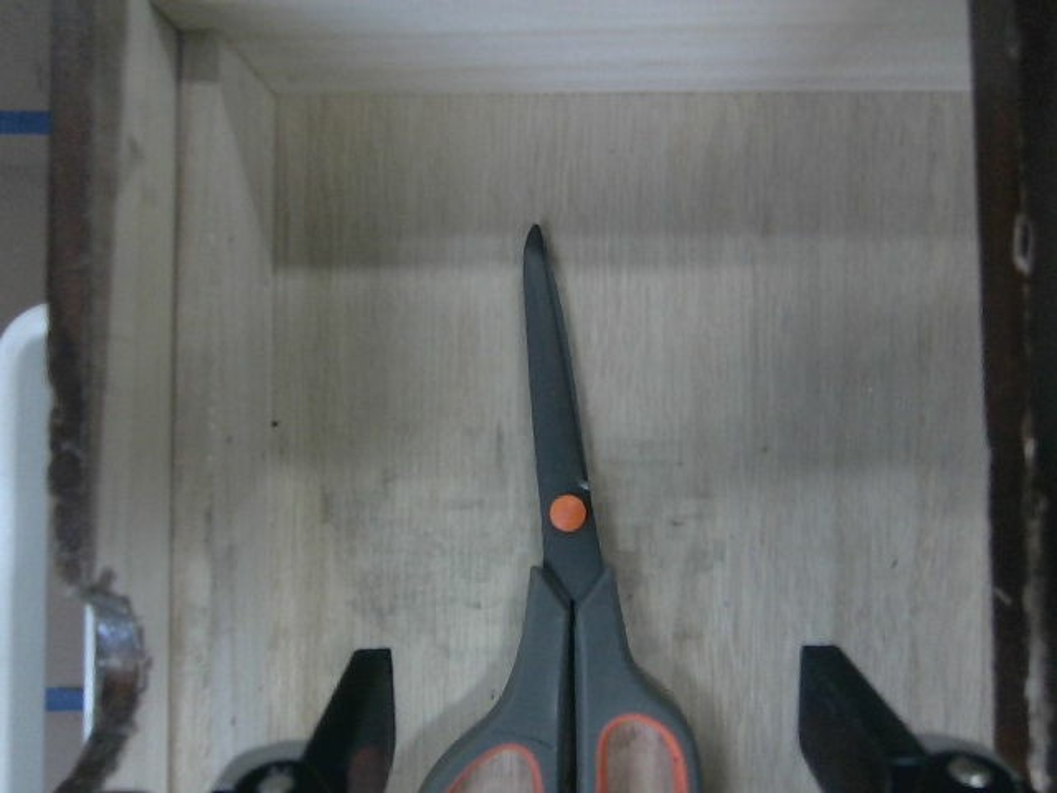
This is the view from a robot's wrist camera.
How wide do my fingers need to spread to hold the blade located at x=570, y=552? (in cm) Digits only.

1.2

